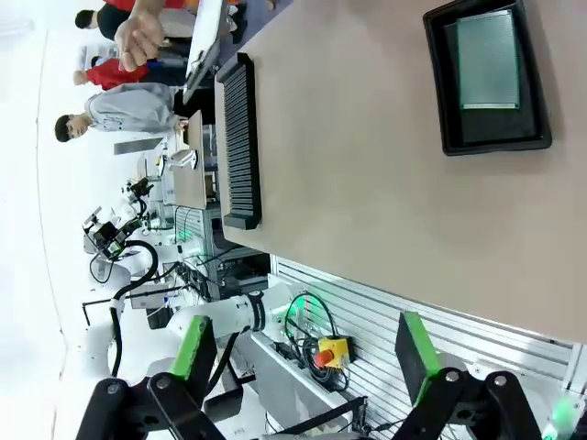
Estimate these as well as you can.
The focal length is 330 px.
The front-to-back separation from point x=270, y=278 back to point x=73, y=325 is 294 centimetres.
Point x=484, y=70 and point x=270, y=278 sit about 102 centimetres from each other.
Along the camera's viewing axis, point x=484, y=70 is 30 centimetres out.
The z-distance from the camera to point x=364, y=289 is 78 centimetres.
